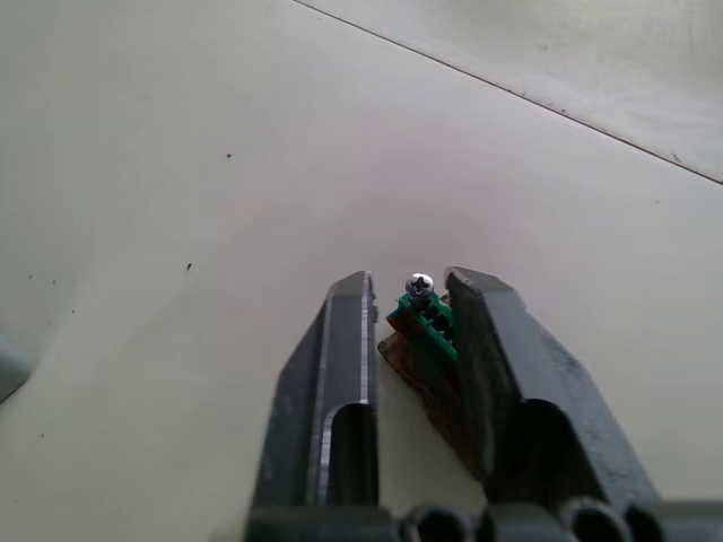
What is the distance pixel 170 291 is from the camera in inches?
4.81

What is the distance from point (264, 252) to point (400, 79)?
0.09 meters

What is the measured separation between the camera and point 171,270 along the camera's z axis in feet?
0.41

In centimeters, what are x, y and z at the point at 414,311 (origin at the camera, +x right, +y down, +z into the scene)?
(1.2, 1.0, 10.5)

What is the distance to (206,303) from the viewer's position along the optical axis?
11.9cm

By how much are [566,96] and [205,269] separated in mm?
138

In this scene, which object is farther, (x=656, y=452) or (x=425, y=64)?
(x=425, y=64)

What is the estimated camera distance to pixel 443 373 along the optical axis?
0.10m

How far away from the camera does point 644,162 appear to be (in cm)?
13.9

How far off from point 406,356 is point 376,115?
0.09m

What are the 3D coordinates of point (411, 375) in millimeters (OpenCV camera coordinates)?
(12, 25, 104)

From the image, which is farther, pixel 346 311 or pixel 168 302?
pixel 168 302

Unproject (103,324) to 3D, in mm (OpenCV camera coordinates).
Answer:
(-70, 15, 118)

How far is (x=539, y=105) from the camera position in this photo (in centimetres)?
15.5

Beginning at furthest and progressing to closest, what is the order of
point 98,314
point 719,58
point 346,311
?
point 719,58 > point 98,314 > point 346,311

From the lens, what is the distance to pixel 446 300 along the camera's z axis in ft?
0.36

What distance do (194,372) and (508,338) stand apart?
77 mm

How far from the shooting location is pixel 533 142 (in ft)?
0.48

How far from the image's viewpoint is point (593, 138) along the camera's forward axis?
0.15m

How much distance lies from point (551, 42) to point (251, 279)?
0.15m

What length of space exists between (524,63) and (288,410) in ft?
0.53

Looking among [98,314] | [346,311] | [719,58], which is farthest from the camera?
[719,58]

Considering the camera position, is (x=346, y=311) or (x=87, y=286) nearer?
(x=346, y=311)
